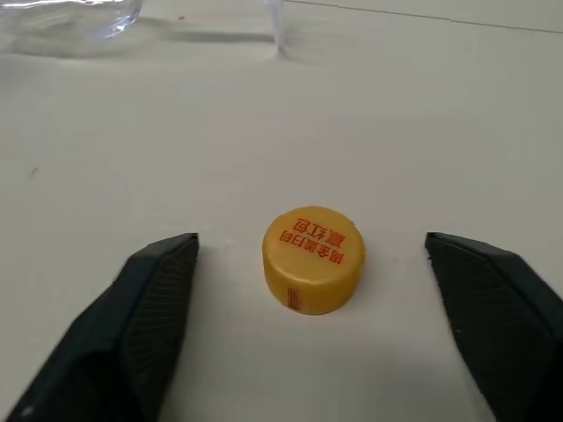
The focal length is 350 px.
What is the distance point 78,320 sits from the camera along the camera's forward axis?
0.198ft

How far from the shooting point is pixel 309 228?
0.296 ft

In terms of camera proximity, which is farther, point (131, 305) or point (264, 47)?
point (264, 47)

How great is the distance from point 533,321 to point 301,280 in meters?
0.048

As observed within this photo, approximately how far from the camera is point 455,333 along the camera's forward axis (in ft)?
0.268

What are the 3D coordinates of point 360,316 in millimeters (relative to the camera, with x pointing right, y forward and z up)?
(24, 96, -29)

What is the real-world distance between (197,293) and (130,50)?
0.156 m

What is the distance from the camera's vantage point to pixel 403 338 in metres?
0.091

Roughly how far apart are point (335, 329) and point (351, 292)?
0.036ft

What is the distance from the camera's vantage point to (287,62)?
0.608 ft

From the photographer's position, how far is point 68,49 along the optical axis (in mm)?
191

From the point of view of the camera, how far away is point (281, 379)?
0.086 metres

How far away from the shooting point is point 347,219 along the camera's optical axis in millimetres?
92

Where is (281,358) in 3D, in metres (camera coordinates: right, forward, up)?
(0.002, 0.089, -0.038)

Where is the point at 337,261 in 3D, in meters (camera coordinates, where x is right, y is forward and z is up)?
(0.016, 0.089, -0.013)

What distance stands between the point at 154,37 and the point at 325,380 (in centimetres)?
19.8

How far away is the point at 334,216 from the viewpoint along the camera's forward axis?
9.2cm

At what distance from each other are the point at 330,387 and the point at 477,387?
0.035 metres

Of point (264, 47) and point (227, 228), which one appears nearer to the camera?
point (227, 228)

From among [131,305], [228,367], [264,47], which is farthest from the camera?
[264,47]

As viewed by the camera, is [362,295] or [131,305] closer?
[131,305]

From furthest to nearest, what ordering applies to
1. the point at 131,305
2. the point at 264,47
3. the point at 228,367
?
the point at 264,47 > the point at 228,367 > the point at 131,305
